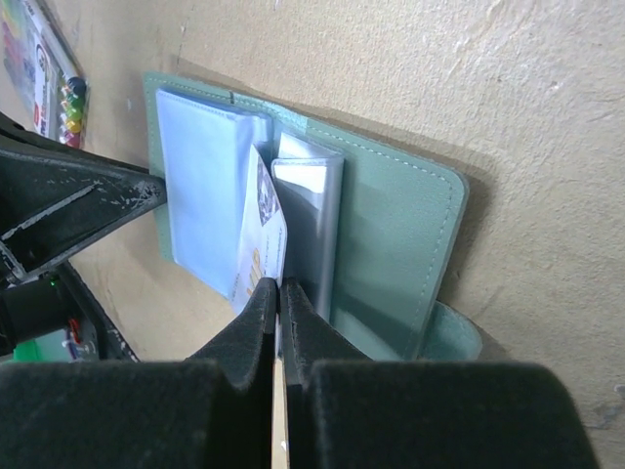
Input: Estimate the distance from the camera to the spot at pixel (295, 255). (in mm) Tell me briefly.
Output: About 149 millimetres.
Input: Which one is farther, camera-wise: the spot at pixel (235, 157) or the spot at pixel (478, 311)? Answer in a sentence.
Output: The spot at pixel (235, 157) is the more distant one.
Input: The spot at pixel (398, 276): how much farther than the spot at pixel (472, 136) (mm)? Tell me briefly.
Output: Around 21 millimetres, I think.
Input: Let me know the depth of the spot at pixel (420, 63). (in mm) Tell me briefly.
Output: About 115 millimetres.
